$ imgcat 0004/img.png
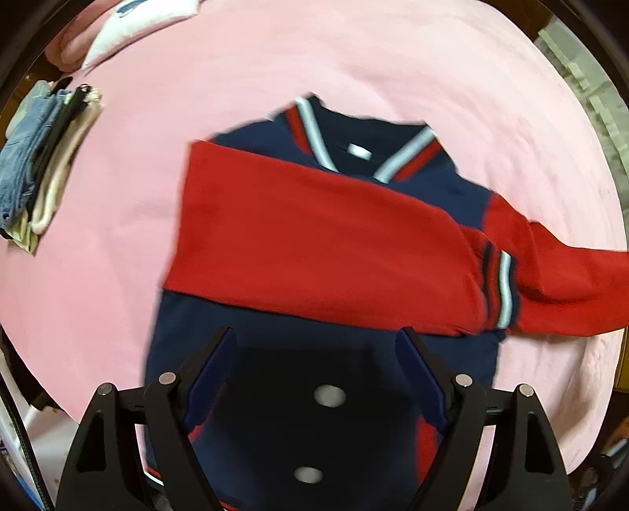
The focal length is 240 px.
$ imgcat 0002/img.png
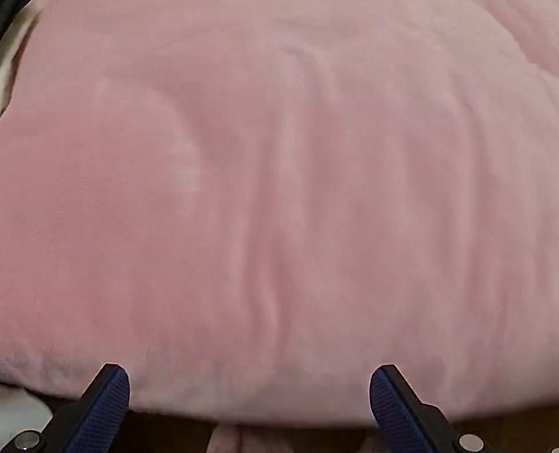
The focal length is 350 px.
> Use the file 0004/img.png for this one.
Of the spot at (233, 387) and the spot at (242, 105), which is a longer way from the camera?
Of the two, the spot at (233, 387) and the spot at (242, 105), the farther is the spot at (242, 105).
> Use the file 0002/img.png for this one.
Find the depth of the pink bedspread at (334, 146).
The pink bedspread at (334, 146) appears at a camera distance of 25.3 centimeters.
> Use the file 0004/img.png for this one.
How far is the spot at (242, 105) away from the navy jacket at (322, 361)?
From the spot at (242, 105) to the navy jacket at (322, 361) it is 26.8 centimeters.
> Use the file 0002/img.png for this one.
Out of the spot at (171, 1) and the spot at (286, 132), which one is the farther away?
Checking the spot at (171, 1) against the spot at (286, 132), the farther from the camera turns out to be the spot at (171, 1).
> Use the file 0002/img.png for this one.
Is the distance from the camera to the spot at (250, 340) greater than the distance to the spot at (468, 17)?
Nope.
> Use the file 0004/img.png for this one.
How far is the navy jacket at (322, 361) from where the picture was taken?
Looking through the camera, the navy jacket at (322, 361) is about 14.5 centimeters away.
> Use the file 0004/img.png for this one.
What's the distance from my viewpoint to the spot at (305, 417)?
From the look of it, the spot at (305, 417) is 13.3 centimeters from the camera.
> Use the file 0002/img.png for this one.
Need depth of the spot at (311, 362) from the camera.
The distance between the lens and the spot at (311, 362) is 22.9 centimeters.
